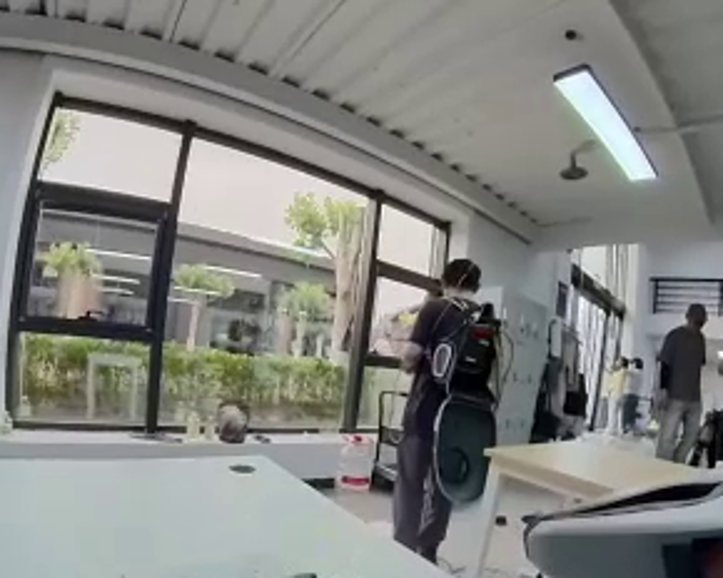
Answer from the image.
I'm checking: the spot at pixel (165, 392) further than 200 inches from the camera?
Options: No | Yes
No

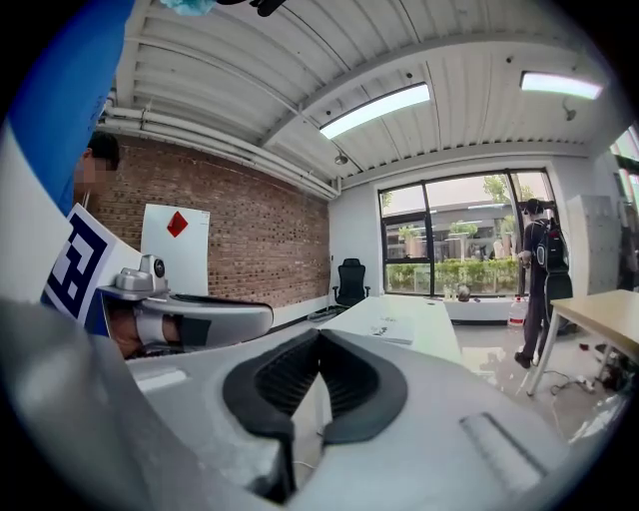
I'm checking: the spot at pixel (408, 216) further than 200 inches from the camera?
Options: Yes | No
No

